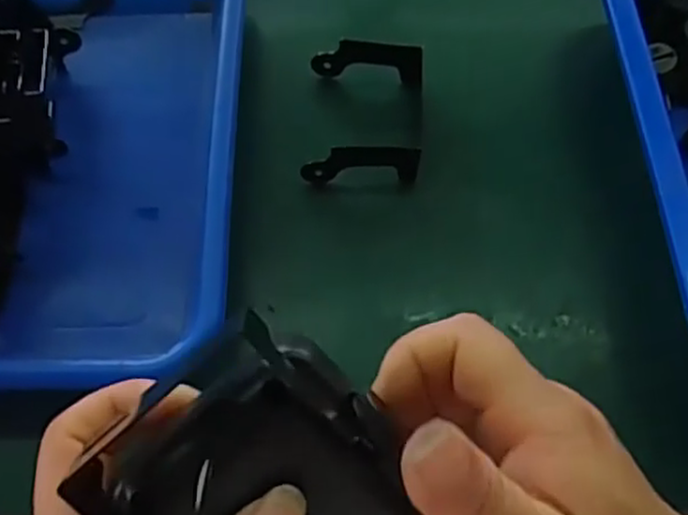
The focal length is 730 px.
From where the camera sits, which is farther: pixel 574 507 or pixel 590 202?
pixel 590 202

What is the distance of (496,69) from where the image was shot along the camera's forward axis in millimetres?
382

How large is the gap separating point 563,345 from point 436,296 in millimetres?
56

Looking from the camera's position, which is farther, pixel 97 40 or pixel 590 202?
pixel 97 40

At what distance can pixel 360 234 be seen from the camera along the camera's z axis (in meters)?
0.330

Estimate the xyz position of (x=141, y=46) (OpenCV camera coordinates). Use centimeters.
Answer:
(-10.5, -11.0, 37.7)

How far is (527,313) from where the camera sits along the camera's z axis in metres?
0.307

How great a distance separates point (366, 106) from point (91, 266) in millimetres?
154

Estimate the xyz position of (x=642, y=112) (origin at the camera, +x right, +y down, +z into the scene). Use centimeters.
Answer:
(12.3, -6.0, 30.0)

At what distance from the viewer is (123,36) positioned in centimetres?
38.0

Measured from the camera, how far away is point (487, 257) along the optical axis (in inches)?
12.66

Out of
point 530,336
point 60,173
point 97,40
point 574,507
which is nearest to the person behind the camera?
point 574,507

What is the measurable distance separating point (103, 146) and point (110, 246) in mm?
58

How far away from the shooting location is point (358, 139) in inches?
14.17

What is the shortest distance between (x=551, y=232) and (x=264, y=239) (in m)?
0.129

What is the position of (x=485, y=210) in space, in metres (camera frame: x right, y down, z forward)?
(0.064, -0.022, 0.331)

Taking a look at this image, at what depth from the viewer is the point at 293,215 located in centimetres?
33.5

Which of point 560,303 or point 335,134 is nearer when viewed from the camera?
point 560,303

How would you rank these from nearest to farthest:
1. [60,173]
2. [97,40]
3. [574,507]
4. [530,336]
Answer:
[574,507], [530,336], [60,173], [97,40]

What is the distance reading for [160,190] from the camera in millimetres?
338

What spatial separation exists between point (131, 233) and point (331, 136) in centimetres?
10.8

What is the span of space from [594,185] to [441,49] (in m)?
0.118

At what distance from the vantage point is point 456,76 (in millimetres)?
381
